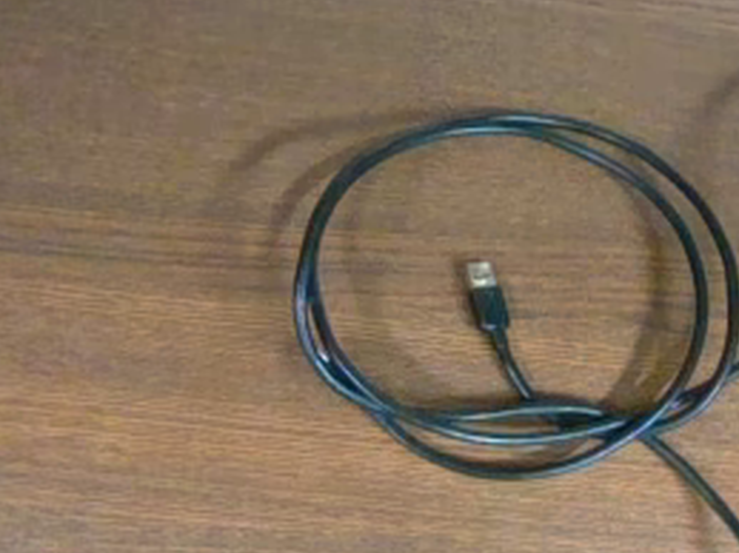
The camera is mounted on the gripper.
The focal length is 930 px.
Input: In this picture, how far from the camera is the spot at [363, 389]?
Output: 378 millimeters
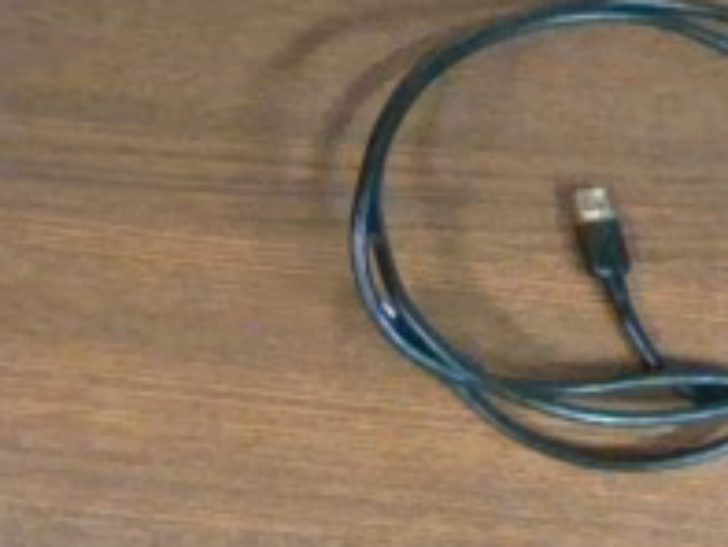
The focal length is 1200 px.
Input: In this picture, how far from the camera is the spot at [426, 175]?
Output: 420 millimeters
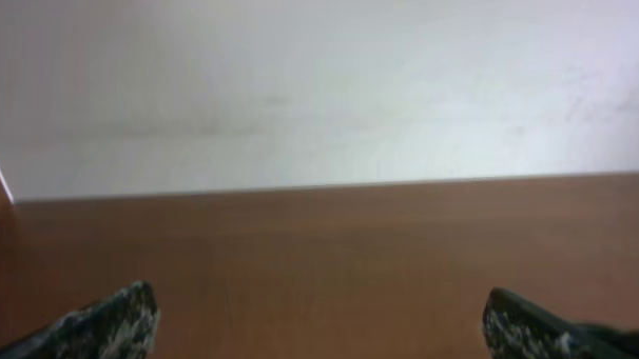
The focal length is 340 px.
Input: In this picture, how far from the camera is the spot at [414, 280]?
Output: 418 millimeters
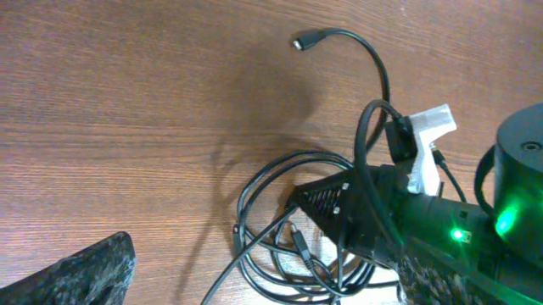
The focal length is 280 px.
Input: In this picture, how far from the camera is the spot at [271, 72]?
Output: 309 millimeters
